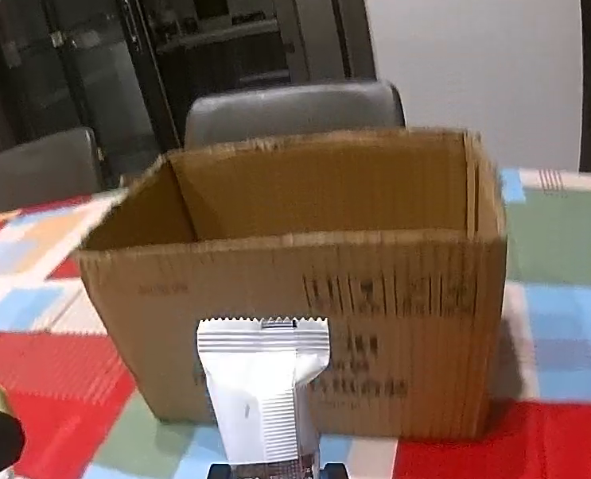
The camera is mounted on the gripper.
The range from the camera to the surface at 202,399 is 307 millimeters.
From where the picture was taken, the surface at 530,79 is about 1221 millimeters away.
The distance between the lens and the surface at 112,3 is 1500 millimeters.
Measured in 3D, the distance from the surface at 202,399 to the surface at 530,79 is 1294 millimeters.
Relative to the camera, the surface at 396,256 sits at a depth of 215 millimeters.
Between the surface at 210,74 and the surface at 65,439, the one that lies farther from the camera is the surface at 210,74.
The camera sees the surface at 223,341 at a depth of 117 millimeters.
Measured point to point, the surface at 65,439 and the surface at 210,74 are 3478 millimeters apart.
